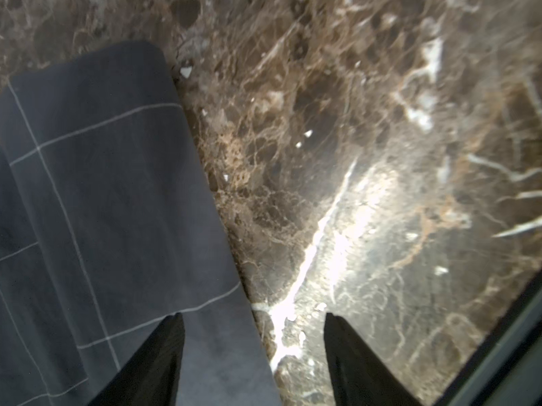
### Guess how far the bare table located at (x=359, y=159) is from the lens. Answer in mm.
About 136 millimeters from the camera.

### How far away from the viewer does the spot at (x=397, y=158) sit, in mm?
Close to 135 millimeters.

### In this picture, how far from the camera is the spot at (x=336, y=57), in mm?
Its depth is about 128 millimeters.

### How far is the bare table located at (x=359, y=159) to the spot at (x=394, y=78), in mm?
approx 45 millimeters

